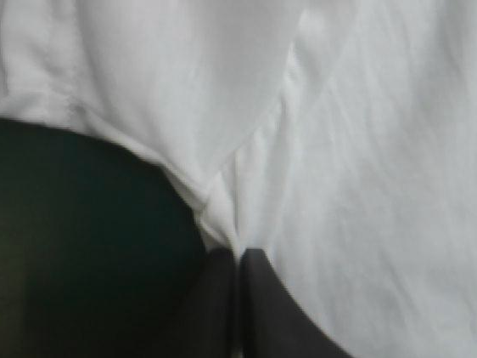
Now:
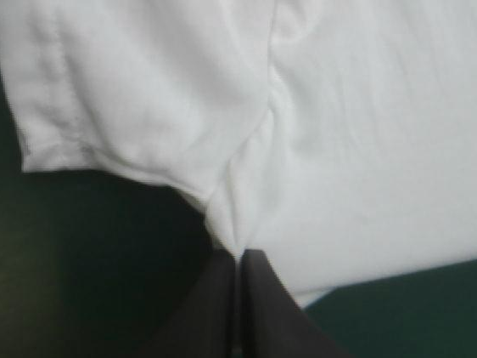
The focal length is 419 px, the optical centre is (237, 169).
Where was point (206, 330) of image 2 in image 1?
on the gripper
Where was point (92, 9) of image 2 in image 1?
out of view
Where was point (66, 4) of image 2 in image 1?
out of view
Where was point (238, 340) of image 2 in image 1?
on the gripper
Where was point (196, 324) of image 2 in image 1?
on the gripper
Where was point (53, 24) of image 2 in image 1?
out of view
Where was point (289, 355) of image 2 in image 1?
on the gripper
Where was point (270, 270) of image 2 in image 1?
on the gripper
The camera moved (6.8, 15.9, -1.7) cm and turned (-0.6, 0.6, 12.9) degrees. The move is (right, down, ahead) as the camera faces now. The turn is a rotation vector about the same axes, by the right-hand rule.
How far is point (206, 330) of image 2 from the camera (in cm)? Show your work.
In image 1: it moves with the camera, so can't triangulate
Depth ≈ 7.7 cm
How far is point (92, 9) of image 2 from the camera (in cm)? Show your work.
In image 1: out of view, so can't triangulate
Depth ≈ 12.0 cm
